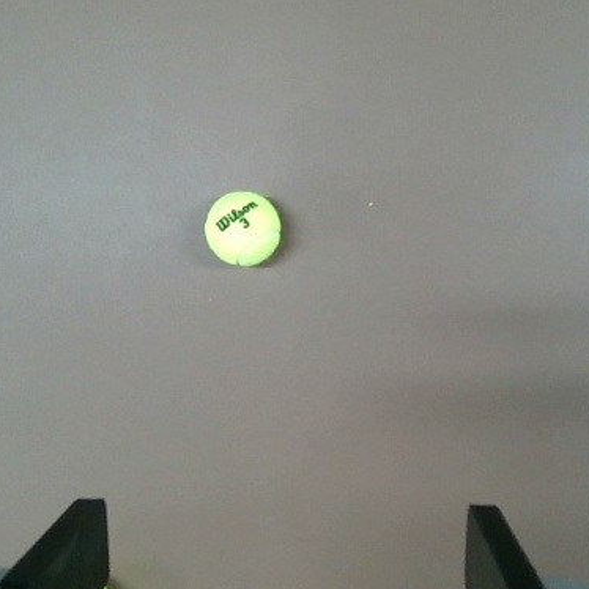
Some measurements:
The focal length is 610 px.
fingertips to the ball along approach axis	38.4cm
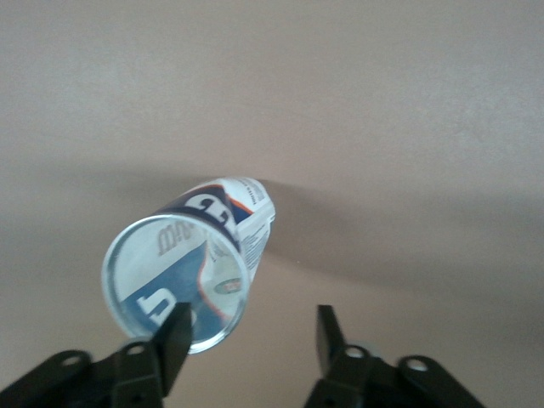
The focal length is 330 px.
fingertips to the can at pixel <195, 263> along approach axis	4.3cm
